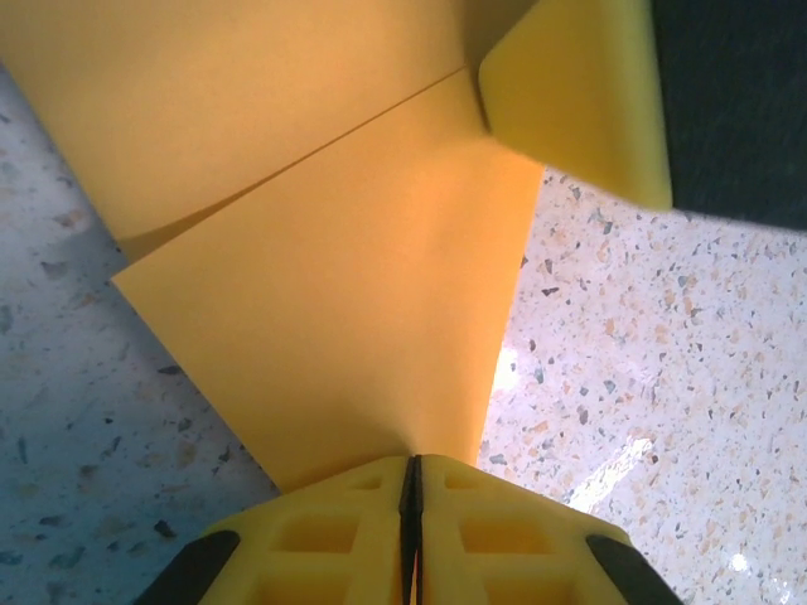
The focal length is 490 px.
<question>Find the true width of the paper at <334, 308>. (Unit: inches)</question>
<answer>2.6 inches</answer>
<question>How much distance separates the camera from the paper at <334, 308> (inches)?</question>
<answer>That's 3.2 inches.</answer>
